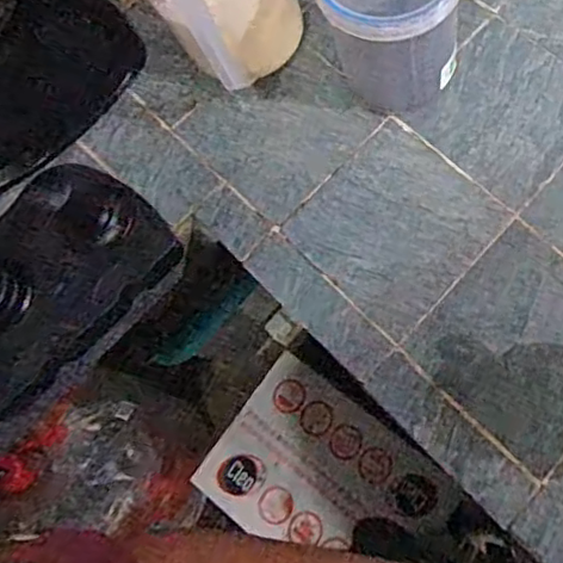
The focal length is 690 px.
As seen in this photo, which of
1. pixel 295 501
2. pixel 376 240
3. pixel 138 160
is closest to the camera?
pixel 376 240

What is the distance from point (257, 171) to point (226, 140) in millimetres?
48

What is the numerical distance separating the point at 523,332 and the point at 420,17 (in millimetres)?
266

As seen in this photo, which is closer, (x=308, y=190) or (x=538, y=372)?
(x=538, y=372)

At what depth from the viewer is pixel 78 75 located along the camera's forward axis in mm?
811

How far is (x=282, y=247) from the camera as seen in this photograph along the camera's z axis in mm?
619

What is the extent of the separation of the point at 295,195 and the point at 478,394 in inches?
9.20

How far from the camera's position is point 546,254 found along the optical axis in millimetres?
558

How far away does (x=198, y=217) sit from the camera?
0.651 m

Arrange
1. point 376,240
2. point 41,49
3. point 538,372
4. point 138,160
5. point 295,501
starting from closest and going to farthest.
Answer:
1. point 538,372
2. point 376,240
3. point 138,160
4. point 41,49
5. point 295,501

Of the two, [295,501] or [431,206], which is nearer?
[431,206]

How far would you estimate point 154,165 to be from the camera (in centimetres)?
67.2

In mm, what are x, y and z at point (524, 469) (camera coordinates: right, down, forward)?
(185, 140, 529)

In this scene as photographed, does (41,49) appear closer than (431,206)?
No

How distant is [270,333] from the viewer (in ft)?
5.137

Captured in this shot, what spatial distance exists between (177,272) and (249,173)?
0.119 m

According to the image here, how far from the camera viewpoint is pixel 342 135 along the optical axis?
631 millimetres

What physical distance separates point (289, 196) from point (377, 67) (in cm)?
14.4

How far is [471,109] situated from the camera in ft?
1.985

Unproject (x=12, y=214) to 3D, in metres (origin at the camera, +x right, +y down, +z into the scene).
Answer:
(-0.241, -0.067, 0.678)

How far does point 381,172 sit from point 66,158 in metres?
0.309

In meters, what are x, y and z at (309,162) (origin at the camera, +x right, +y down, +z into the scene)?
(0.026, -0.110, 0.630)

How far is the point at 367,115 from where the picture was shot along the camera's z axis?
2.066 ft
